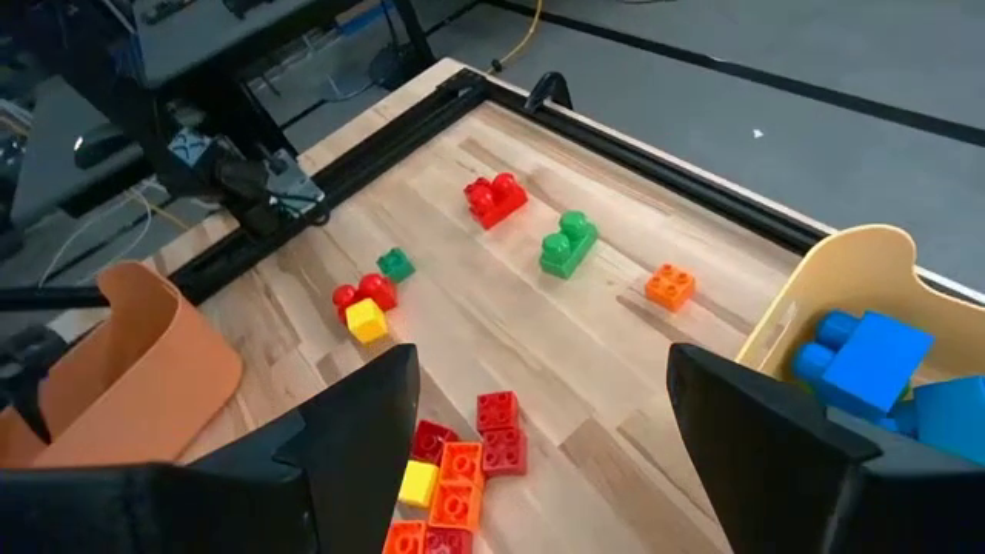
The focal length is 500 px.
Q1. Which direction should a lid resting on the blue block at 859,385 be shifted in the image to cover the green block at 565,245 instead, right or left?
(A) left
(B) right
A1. (A) left

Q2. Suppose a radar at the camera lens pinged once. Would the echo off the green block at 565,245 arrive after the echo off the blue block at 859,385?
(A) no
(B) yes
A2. (B) yes

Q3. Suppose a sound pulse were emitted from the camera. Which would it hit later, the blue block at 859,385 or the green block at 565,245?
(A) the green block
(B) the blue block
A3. (A) the green block

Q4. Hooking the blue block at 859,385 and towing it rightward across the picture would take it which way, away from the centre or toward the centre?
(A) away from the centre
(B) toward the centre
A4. (A) away from the centre

